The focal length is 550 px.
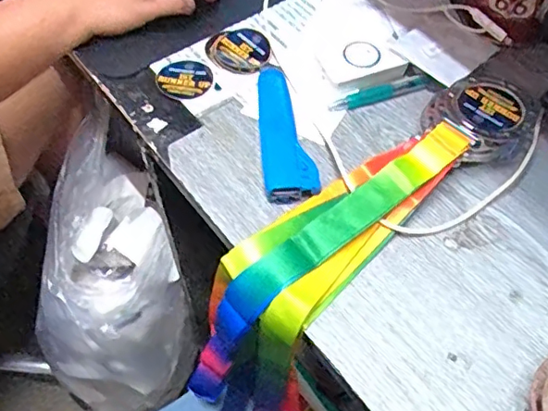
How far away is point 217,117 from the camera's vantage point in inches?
17.74

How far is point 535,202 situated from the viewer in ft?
1.32

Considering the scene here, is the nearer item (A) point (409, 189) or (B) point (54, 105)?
(A) point (409, 189)

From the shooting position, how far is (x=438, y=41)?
489mm

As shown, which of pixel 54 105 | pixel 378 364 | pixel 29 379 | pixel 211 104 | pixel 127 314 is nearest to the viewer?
pixel 378 364

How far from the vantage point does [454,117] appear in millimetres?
418

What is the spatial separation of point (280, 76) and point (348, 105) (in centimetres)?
6.4

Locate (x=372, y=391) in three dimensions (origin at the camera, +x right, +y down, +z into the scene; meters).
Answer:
(0.059, 0.110, 0.328)

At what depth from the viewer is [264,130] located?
16.75 inches

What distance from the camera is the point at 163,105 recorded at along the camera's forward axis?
0.46 metres

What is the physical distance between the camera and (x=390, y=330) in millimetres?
351

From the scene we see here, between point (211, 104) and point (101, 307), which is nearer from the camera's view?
point (211, 104)

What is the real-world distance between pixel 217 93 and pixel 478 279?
25.4cm

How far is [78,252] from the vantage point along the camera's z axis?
679 millimetres

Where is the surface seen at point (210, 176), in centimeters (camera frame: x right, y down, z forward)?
(-4.8, -2.2, 41.8)

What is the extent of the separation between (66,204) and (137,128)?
0.969ft

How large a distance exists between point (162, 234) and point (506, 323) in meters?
0.39

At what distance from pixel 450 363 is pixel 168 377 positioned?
1.665 feet

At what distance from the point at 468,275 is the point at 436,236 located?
3.4cm

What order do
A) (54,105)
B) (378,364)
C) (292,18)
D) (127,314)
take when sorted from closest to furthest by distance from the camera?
1. (378,364)
2. (292,18)
3. (127,314)
4. (54,105)

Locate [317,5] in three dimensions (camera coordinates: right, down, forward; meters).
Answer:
(0.042, -0.193, 0.533)

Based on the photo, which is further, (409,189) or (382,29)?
(382,29)

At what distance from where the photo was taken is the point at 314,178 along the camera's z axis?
39.9 centimetres
